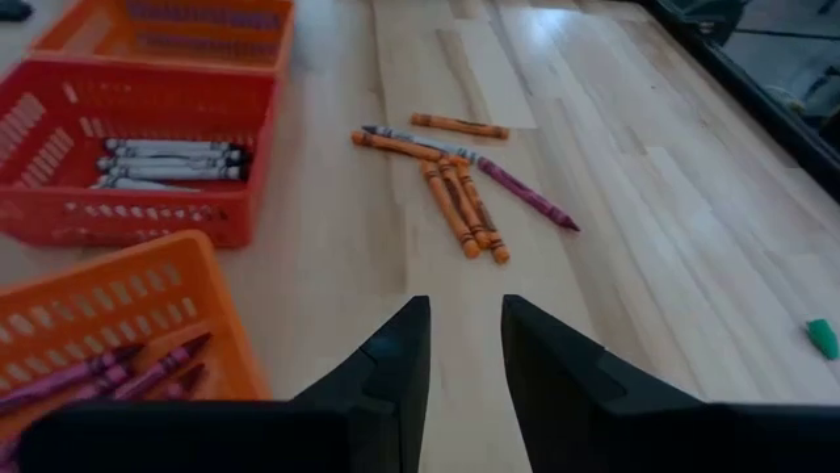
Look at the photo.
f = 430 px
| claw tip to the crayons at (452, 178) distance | 21.4 cm |
